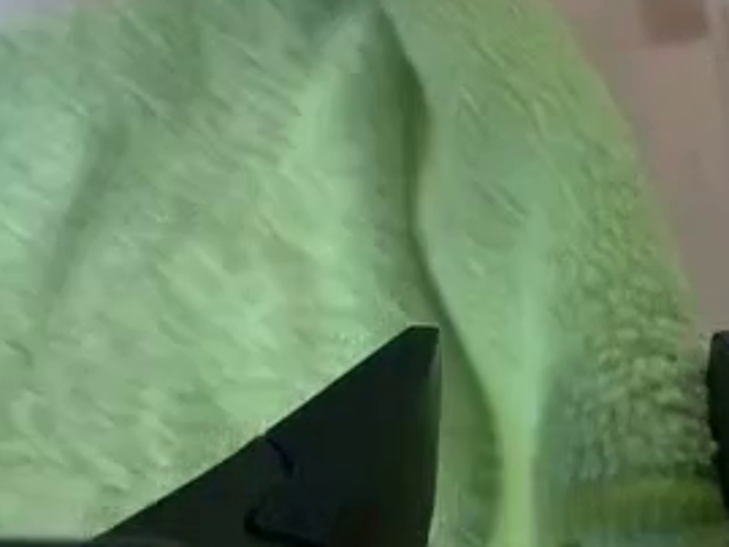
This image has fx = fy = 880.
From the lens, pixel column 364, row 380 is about 9.0 centimeters away.
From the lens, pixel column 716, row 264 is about 14.0 centimeters away.
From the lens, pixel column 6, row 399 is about 17.7 centimeters away.
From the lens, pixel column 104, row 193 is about 18.7 centimeters away.
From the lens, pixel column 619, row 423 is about 10.5 centimeters away.
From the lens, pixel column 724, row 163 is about 14.6 centimeters away.
